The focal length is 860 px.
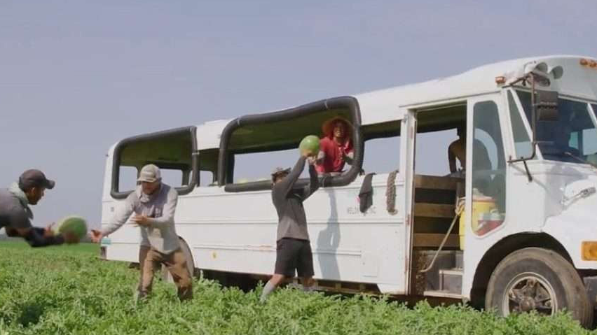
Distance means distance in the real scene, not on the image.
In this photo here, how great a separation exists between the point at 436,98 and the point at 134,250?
23.6 ft

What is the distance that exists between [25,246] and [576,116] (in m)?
35.4

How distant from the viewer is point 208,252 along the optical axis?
44.9 feet

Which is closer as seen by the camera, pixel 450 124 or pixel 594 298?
pixel 594 298

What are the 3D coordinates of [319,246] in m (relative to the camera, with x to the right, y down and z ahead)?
(0.28, 1.04, 11.32)

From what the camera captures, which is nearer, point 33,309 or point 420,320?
point 420,320

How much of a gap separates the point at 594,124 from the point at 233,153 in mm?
6031

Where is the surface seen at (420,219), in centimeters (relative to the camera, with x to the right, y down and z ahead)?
(145, 63, 1030)

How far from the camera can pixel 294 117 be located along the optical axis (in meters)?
12.3

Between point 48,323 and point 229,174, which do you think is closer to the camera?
point 48,323

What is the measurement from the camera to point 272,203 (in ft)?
38.2

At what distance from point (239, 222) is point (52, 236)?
15.9 ft

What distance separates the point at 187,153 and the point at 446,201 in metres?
6.26

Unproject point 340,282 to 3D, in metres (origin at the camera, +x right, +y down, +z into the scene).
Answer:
(0.54, 1.49, 11.18)

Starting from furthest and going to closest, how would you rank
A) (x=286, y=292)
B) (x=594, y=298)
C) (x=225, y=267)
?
(x=225, y=267) → (x=286, y=292) → (x=594, y=298)

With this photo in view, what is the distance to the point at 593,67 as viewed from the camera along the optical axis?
9879 mm

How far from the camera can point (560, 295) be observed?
824 cm

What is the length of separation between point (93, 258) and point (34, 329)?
63.1 ft

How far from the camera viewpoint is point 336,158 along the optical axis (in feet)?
37.7

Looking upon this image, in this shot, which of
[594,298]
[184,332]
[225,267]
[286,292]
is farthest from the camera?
[225,267]

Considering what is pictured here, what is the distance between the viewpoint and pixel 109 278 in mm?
14331

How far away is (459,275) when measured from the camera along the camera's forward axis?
986cm

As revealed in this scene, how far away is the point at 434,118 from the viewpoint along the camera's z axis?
11288mm
